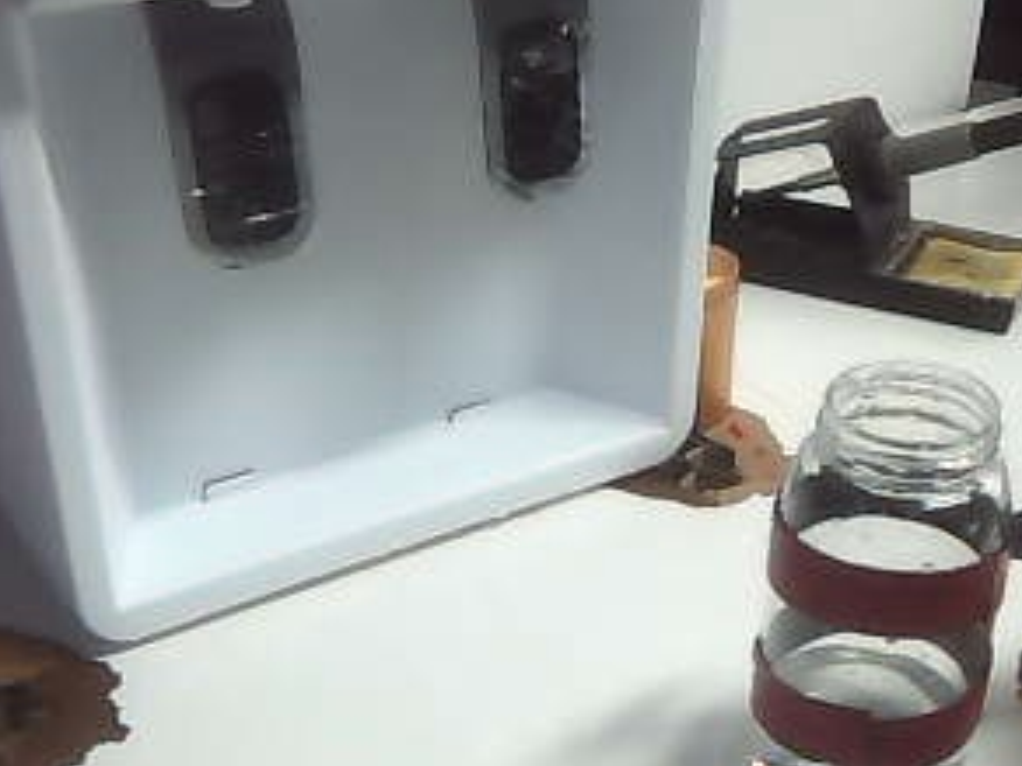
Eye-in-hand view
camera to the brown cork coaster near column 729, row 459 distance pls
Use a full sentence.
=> Judging by eye, the brown cork coaster near column 729, row 459 is 63.8 centimeters from the camera.
